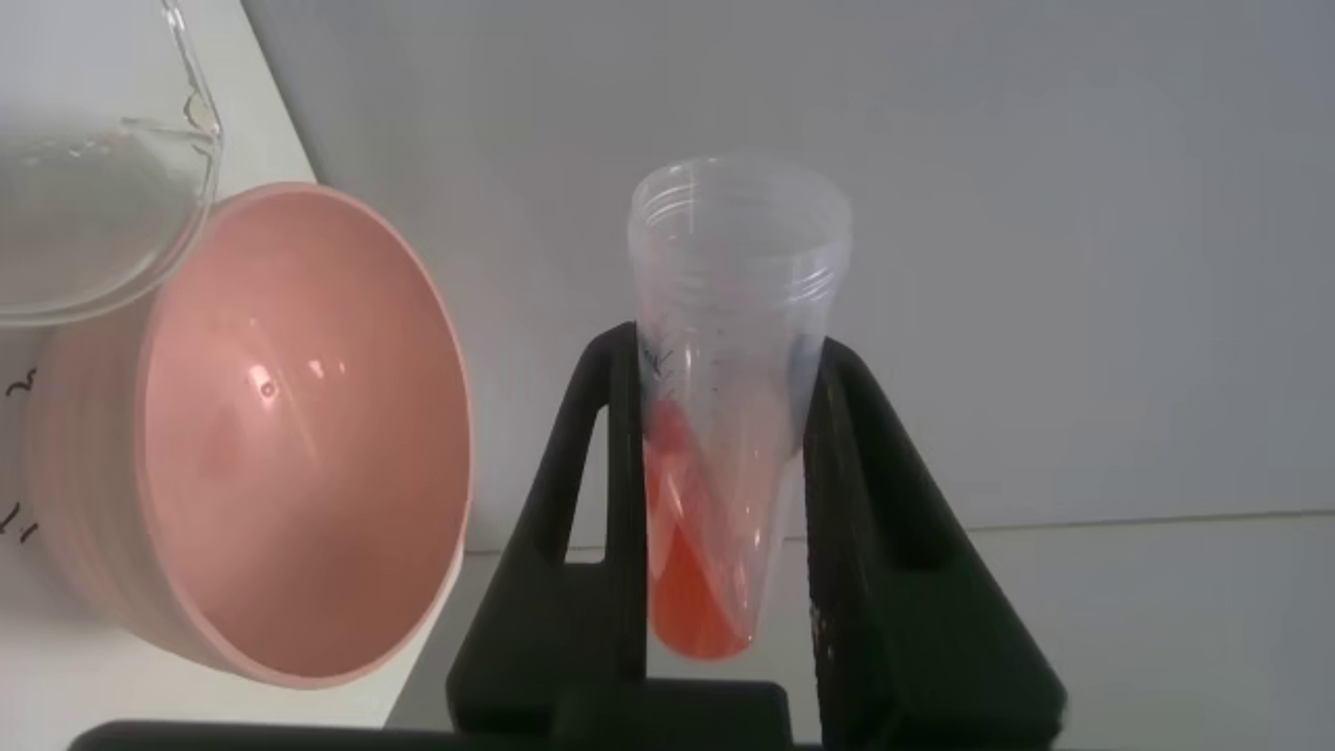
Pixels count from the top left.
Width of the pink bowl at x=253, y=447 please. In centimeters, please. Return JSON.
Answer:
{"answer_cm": 14.1}
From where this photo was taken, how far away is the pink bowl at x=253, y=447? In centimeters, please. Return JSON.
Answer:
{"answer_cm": 24.1}
